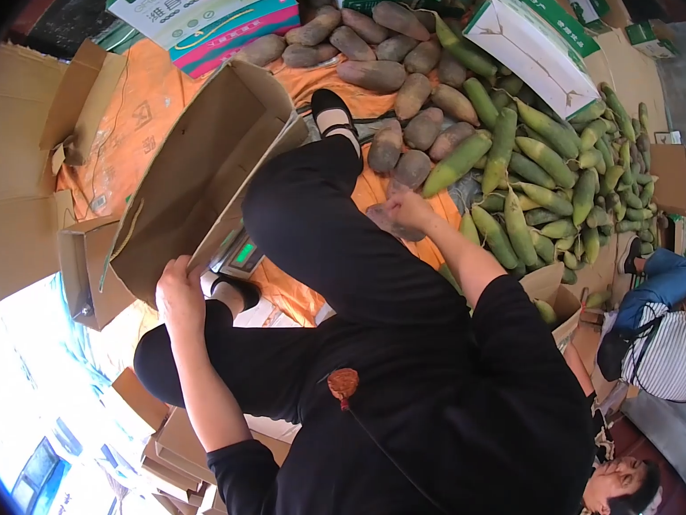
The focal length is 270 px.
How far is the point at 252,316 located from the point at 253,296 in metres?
0.10

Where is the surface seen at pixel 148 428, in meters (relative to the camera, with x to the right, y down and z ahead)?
(-0.798, 0.684, 0.718)

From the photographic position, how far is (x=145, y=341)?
0.33 meters

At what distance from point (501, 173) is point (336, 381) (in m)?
0.62

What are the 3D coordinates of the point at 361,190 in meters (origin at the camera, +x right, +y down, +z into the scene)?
(0.048, -0.171, 0.686)

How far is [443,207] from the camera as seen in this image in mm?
686

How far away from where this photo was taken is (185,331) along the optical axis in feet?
0.95

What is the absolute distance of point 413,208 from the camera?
464mm

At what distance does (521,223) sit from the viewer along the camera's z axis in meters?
0.60

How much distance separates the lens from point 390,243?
0.38 m

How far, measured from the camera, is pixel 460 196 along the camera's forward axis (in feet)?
2.24

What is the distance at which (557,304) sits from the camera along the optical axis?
71.8cm

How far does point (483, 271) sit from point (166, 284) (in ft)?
1.39

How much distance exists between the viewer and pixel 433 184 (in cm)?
64.4

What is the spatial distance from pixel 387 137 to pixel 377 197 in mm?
161

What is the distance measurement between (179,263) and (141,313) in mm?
655

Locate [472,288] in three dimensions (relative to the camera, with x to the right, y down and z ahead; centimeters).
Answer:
(18.0, 4.3, 34.6)
